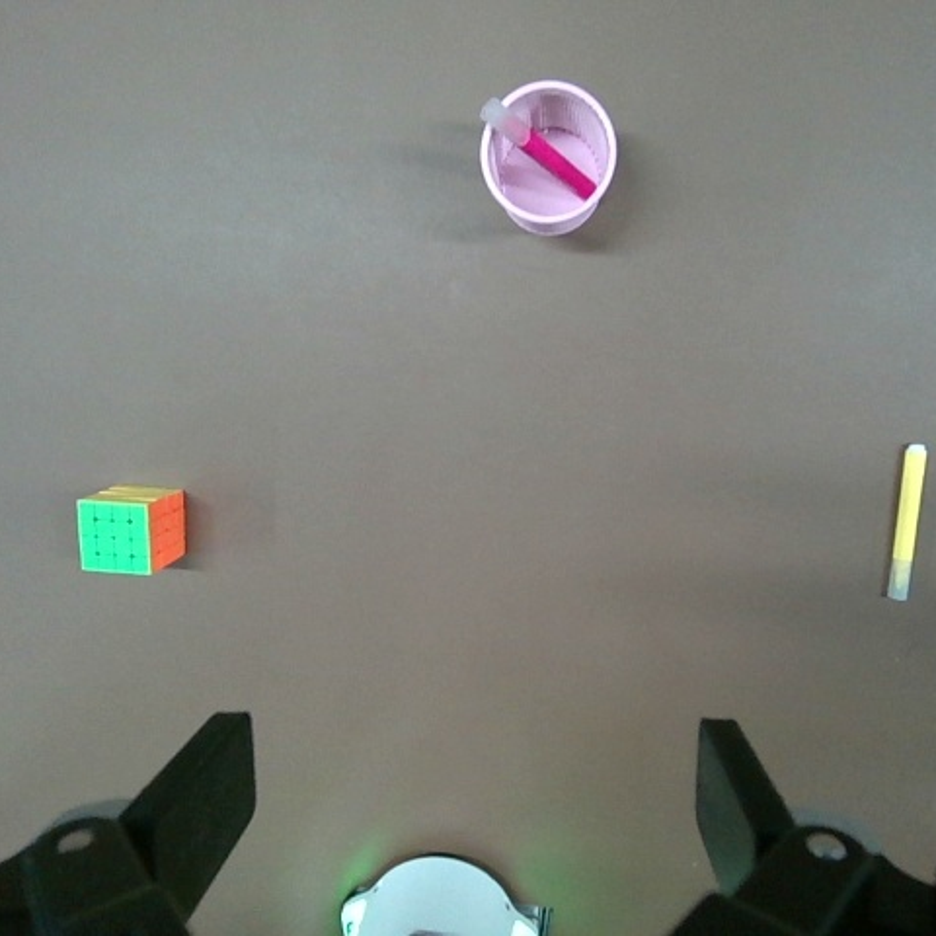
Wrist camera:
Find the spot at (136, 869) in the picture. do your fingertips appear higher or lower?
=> higher
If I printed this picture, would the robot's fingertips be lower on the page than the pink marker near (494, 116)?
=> yes
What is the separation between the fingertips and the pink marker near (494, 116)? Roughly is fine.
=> 17 in
